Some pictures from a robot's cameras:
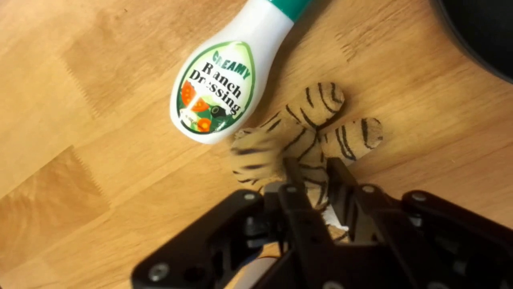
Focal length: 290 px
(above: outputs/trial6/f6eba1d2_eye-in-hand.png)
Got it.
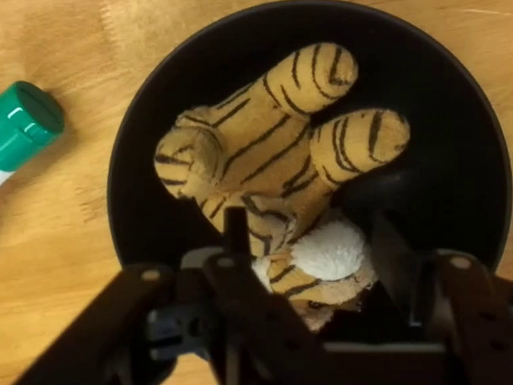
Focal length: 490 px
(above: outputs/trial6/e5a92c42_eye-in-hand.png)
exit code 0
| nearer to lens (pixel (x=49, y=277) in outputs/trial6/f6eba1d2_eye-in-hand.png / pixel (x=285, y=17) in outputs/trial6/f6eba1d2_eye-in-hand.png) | pixel (x=285, y=17) in outputs/trial6/f6eba1d2_eye-in-hand.png |
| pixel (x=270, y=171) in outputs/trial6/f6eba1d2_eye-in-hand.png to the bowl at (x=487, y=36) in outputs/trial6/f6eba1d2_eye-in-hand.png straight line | 16.4 cm |
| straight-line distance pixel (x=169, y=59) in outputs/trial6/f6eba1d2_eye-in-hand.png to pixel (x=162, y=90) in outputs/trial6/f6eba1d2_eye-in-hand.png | 2.7 cm |
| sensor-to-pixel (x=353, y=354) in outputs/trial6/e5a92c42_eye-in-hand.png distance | 9.7 cm |
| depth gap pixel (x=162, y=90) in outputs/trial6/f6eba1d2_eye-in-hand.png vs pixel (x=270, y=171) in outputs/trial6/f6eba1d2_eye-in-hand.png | 8.1 cm |
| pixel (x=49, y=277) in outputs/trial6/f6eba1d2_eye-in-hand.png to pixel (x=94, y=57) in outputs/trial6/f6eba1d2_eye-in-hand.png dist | 26.9 cm |
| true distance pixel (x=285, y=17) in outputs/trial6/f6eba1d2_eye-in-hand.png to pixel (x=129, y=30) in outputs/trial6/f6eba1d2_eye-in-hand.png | 14.4 cm |
